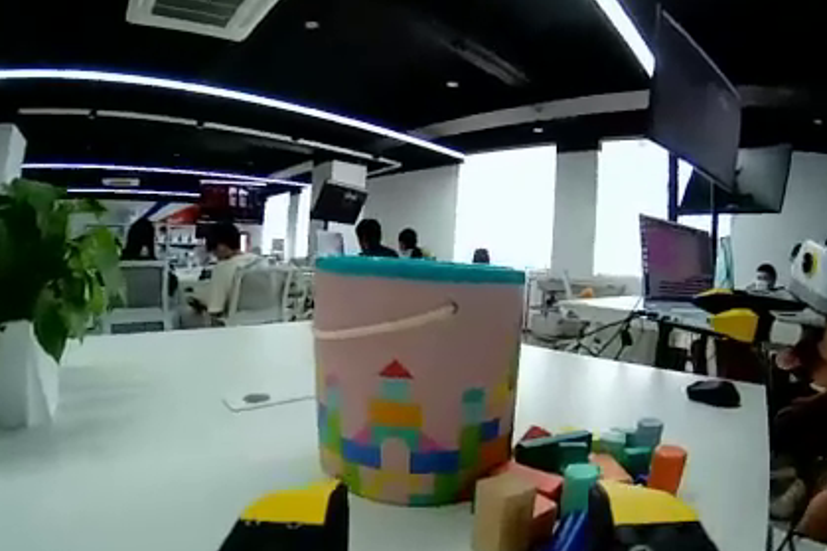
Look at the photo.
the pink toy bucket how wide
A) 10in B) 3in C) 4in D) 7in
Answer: D)
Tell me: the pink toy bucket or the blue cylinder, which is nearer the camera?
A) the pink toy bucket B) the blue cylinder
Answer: B)
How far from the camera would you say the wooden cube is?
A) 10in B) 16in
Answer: A)
